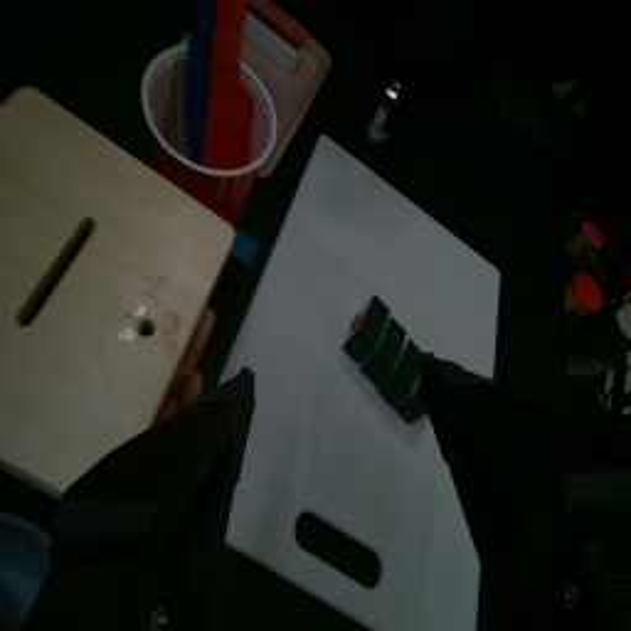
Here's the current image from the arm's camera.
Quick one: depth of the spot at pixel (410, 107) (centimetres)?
Roughly 65.4 centimetres.
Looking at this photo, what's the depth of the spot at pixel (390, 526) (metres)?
Roughly 0.367 metres.
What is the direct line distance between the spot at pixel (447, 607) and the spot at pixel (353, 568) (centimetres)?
Roughly 10.3 centimetres.
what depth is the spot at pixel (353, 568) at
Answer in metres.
Roughly 0.338 metres.
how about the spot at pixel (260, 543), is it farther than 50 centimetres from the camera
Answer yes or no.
No.
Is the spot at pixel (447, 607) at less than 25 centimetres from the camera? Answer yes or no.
No.
